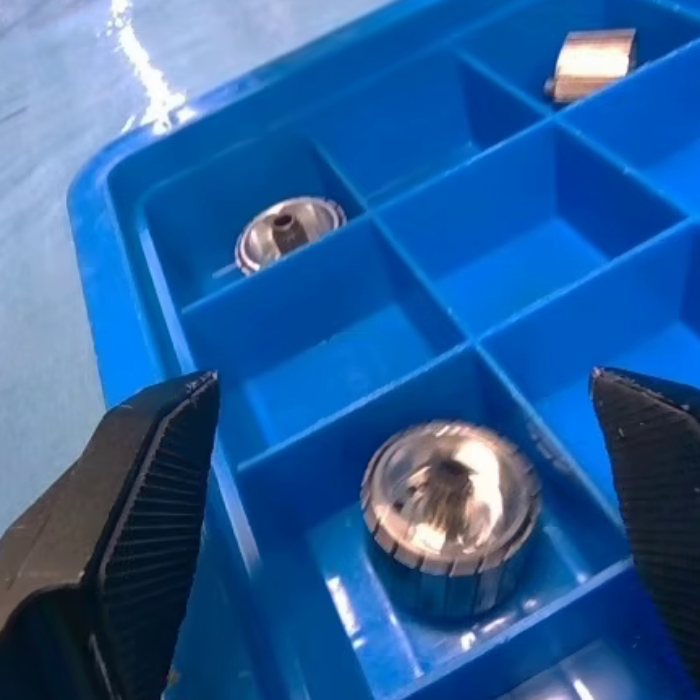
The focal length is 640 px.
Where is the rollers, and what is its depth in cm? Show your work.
Pixel: (451, 511)
Edge pixels: (407, 598), (481, 427)
Apparent size = √((481 - 407)² + (598 - 427)²) = 186 px
Real size ≈ 3.7 cm
Depth = focal length · real size / apparent size = 640 · 3.7 / 186 = 12.7 cm
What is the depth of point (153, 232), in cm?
19.0
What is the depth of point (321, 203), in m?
0.188
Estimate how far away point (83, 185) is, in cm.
18.2
